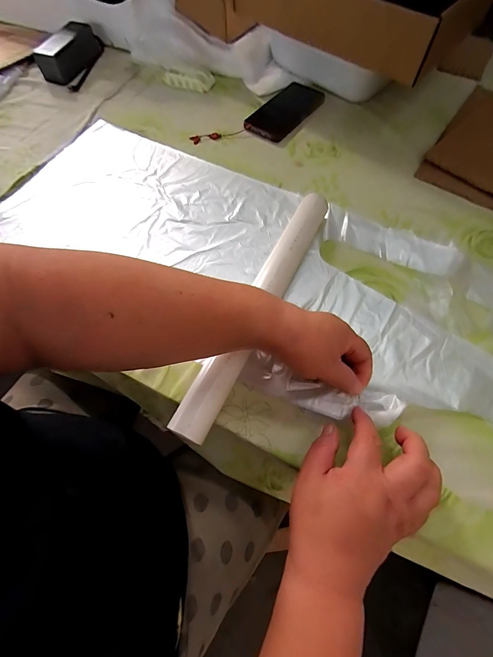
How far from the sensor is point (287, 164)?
0.539 meters

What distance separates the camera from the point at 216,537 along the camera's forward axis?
0.387 m

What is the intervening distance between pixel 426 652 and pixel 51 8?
158.3 centimetres

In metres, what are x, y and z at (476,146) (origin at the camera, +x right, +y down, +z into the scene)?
(0.375, -0.297, 0.537)

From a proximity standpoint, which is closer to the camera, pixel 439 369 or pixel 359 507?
pixel 359 507

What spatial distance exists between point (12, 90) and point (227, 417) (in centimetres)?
78.2

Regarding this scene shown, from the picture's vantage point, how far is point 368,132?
564 mm

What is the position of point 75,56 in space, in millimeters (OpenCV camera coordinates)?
(-347, -554, 670)

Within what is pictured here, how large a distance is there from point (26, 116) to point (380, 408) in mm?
785

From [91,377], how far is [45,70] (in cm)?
65.7

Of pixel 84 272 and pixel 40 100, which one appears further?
pixel 40 100

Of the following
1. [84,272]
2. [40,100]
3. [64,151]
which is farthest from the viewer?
[40,100]

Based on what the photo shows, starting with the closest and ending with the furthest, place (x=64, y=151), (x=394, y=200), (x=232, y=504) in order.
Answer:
(x=232, y=504) < (x=394, y=200) < (x=64, y=151)

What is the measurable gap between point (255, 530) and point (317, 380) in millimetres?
211

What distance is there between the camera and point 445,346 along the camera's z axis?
1.284 feet

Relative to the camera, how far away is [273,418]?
1.181 ft

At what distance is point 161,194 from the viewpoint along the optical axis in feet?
1.720

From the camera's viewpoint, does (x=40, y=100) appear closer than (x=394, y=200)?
No

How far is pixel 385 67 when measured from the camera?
1.719ft

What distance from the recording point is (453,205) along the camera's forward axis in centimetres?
50.1

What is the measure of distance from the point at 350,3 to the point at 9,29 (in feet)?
2.701

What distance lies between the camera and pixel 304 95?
2.042ft

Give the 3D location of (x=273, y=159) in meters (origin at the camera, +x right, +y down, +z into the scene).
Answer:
(0.045, -0.281, 0.546)
